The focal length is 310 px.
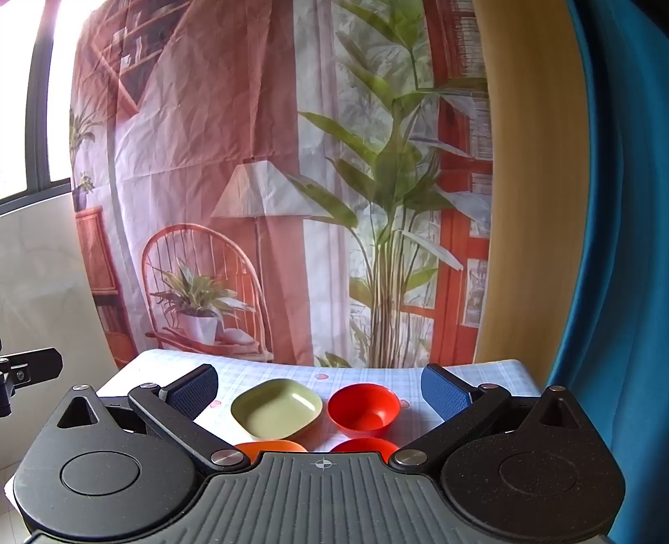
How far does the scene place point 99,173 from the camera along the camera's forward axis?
0.752 metres

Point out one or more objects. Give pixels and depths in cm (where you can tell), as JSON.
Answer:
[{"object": "square green plate", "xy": [277, 408], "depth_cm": 56.0}, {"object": "red bowl", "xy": [363, 408], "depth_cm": 53.3}, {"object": "blue curtain", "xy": [619, 251]}, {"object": "table", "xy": [259, 368], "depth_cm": 69.5}, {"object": "orange dish", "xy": [272, 447]}]

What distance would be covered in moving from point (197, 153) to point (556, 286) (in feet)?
2.988

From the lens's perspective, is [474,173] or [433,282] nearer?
[474,173]

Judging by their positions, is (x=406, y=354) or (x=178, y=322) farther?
(x=178, y=322)

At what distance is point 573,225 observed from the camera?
52.5 centimetres

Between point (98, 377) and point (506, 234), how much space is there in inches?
62.99

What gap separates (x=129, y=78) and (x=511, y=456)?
1043 mm

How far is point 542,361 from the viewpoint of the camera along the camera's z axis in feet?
2.137

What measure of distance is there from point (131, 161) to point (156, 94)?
0.667ft

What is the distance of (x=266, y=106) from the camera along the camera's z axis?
1.918 feet

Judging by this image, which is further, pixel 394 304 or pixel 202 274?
pixel 202 274

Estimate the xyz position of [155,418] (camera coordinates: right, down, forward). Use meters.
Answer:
(-0.044, 0.034, 0.070)

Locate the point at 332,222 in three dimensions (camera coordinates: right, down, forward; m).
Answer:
(0.025, -0.143, 0.652)

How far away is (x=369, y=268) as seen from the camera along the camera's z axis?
2.195 ft

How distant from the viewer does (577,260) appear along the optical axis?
1.769 ft

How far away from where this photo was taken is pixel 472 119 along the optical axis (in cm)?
49.4

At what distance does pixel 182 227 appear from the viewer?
744 mm
